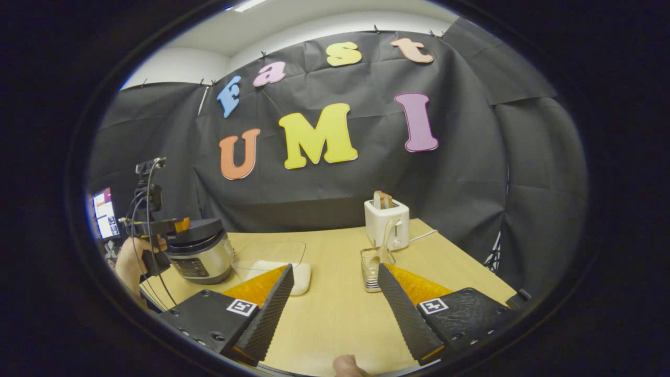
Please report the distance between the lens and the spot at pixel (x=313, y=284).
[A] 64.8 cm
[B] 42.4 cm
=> B
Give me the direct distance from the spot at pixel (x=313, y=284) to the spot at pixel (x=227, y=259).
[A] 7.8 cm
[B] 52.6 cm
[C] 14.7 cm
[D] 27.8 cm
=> D
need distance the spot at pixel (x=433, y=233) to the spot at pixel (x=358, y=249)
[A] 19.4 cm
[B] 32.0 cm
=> B
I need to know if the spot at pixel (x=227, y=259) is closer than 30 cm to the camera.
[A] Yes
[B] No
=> B
